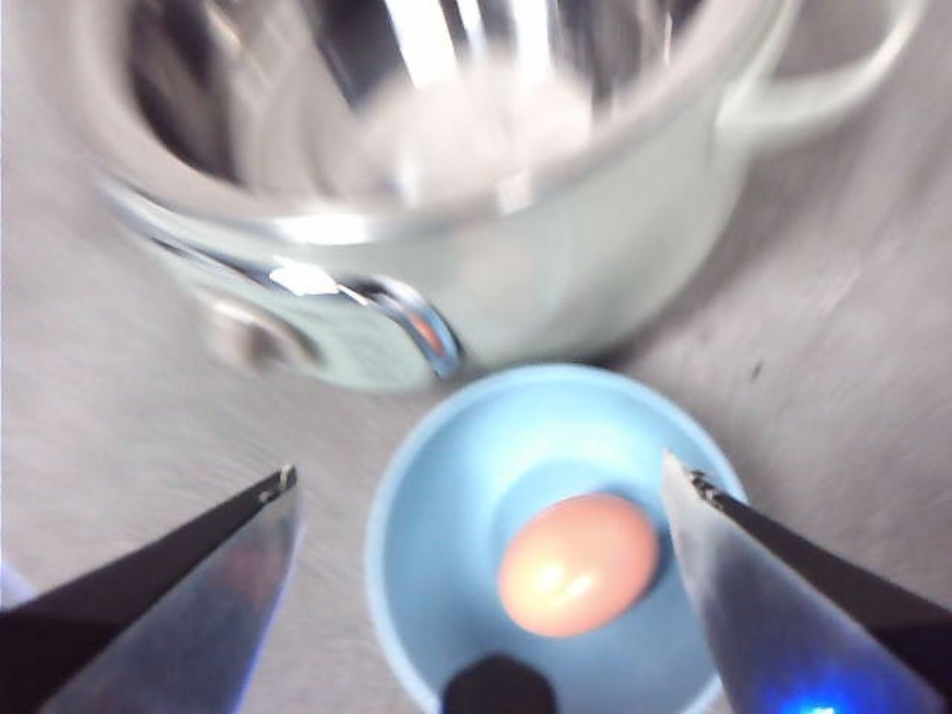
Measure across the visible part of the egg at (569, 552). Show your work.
Actual size ≈ 4.0 cm
Edge pixels: (544, 511), (610, 620)
Size in the image = √((610 - 544)² + (620 - 511)²) = 127 px
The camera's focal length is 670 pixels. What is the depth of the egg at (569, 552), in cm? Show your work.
Depth = focal length · actual size / size in the image = 670 · 4.0 / 127 = 21.1 cm
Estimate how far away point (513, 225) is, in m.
0.172
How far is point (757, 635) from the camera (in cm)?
9.0
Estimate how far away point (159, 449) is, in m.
0.308
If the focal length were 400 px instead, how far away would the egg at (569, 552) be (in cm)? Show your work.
Depth = focal length · actual size / size in the image = 400 · 4.0 / 127 = 12.6 cm
